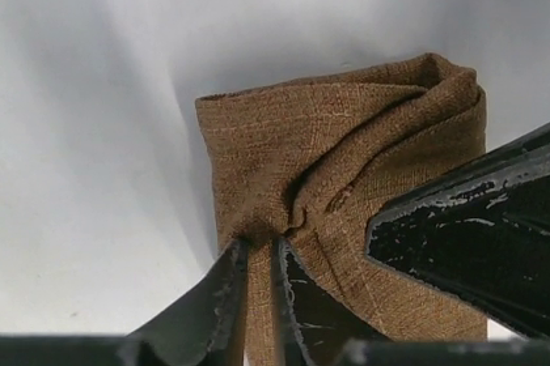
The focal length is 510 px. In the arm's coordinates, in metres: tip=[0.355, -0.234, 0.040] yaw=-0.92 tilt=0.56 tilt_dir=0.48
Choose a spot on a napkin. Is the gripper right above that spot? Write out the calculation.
Napkin: at (351, 160)
Going straight down, the gripper lands at: (246, 214)
Offset right in the picture ≈ 0.026 m
Offset up in the picture ≈ 0.026 m
Picture right, in the arm's axes = (cos(yaw), sin(yaw)) = (cos(-0.92), sin(-0.92)) = (0.606, -0.796)
Picture up, in the arm's axes = (-sin(yaw), cos(yaw)) = (0.796, 0.606)
Move = offset right * picture right + offset up * picture up = 0.026 * (0.606, -0.796) + 0.026 * (0.796, 0.606) = (0.036, -0.005) m
Target = tip + move = (0.355, -0.234) + (0.036, -0.005) = (0.391, -0.239) m
Distance to move = sqrt(0.036^2 + (-0.005)^2) = 0.036 m
Lined up (within 0.02 m)? 0.036 >= 0.02, so no
